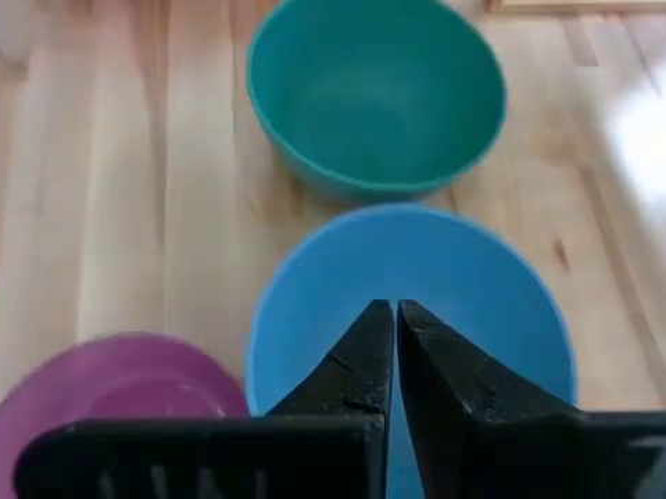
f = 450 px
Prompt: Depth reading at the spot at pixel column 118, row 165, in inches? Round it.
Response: roughly 12 inches

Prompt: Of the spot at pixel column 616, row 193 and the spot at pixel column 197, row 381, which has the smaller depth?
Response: the spot at pixel column 197, row 381

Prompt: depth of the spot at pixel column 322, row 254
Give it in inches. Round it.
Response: roughly 9 inches

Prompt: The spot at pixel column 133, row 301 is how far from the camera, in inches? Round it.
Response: roughly 10 inches

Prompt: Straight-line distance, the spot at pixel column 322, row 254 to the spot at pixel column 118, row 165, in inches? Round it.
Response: roughly 6 inches

